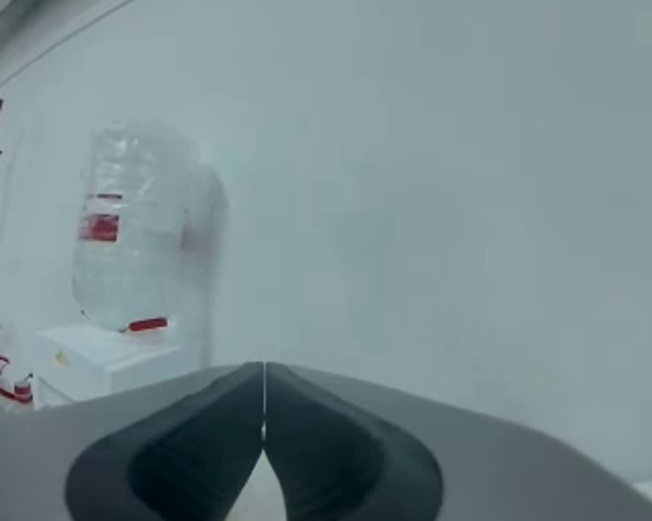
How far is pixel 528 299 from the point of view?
0.572 metres

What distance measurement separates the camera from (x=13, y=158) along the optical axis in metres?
1.034

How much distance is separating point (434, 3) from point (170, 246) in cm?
88.3

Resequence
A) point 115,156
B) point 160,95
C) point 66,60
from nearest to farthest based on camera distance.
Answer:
1. point 115,156
2. point 160,95
3. point 66,60

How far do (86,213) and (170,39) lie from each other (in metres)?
0.720

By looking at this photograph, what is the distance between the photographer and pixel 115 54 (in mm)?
868

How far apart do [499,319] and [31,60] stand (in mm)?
2470

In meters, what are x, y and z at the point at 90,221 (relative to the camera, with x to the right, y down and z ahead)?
(-0.478, -0.067, 0.518)

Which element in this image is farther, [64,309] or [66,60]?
[66,60]

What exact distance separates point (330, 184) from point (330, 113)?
6.92 inches

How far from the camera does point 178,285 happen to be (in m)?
0.733

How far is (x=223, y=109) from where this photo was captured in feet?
2.414

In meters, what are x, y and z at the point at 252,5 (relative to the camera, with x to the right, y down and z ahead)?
(-0.201, -0.777, 0.729)

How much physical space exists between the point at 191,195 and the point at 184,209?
89mm

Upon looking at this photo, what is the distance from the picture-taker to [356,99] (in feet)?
2.156

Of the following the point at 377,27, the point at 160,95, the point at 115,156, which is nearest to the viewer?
the point at 115,156

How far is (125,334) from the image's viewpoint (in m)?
0.568

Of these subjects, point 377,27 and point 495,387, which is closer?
point 495,387

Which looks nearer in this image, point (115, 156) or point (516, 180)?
point (115, 156)

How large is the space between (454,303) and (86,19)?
6.305 feet

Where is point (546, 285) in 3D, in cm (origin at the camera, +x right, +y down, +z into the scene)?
(43.1, 5.8, 56.4)

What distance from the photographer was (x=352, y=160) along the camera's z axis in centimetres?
65.7

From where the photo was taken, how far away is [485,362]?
0.588 metres
